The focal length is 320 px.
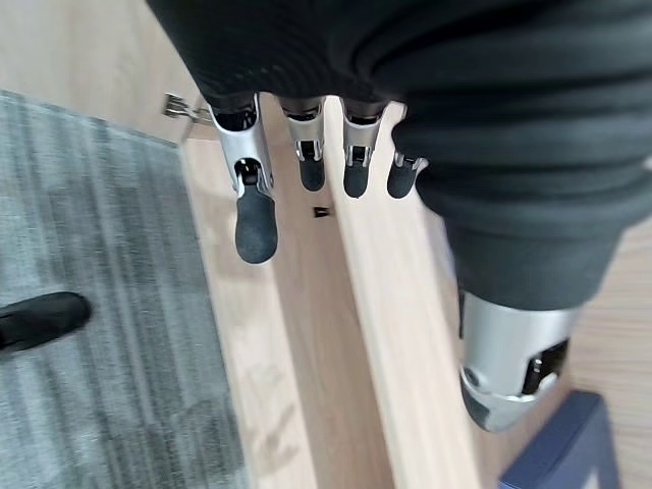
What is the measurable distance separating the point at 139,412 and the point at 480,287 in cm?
61.7

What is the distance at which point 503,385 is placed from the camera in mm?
72

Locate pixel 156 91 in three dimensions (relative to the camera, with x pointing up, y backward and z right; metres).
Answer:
(0.222, -0.413, -0.229)

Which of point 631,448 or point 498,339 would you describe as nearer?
point 498,339

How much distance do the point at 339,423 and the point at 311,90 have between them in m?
0.670

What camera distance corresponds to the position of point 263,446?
1.826 feet

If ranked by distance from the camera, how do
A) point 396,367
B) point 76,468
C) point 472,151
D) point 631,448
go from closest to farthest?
point 472,151, point 396,367, point 631,448, point 76,468

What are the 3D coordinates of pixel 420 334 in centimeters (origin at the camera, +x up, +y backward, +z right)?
(-5.9, -26.1, 7.0)

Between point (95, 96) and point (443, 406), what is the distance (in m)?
0.563

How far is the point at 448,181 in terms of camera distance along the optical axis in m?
0.056

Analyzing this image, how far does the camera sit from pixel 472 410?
0.087m

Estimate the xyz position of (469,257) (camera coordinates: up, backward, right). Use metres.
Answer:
(0.001, -0.061, 0.026)

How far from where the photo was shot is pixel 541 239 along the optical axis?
0.050 m

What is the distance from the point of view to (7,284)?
444mm

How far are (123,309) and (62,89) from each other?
322mm

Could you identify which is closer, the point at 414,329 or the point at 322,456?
the point at 414,329

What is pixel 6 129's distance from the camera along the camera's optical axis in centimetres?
45.5

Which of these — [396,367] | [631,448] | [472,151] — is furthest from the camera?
[631,448]

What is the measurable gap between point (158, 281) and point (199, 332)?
114 millimetres

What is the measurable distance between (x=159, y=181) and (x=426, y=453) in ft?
1.883

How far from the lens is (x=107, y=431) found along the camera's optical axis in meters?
0.491

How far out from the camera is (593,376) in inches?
16.34
